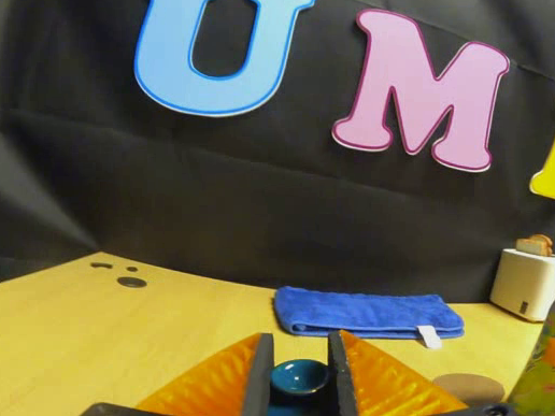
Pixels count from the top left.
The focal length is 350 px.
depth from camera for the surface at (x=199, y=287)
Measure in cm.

62.6

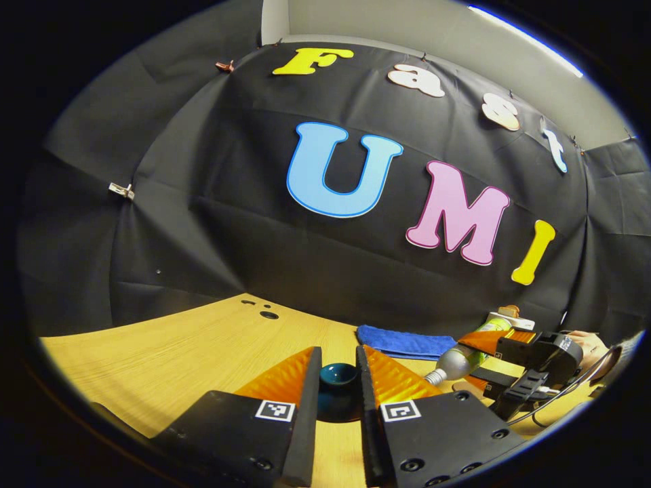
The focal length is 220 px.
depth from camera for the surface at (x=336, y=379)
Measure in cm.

10.8

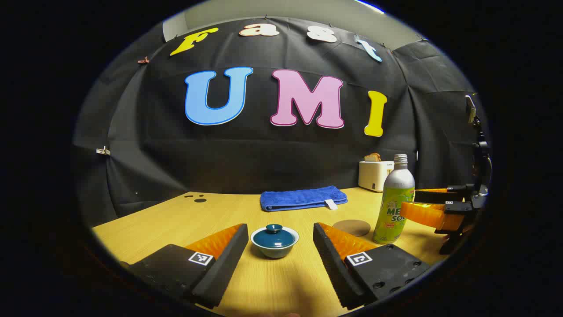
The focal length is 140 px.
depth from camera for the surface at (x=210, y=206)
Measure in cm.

43.0

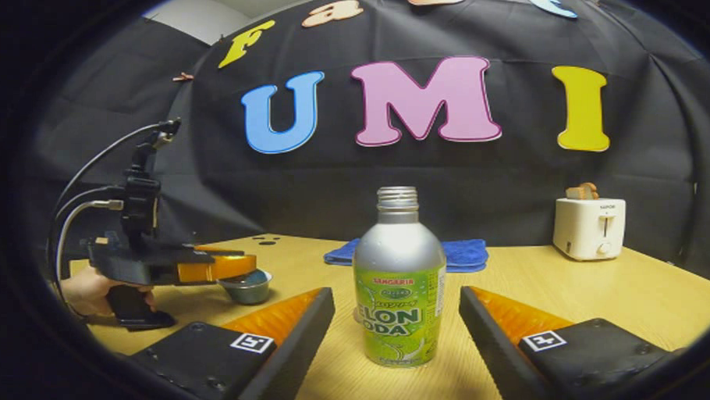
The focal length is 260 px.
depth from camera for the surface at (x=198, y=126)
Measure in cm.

97.1

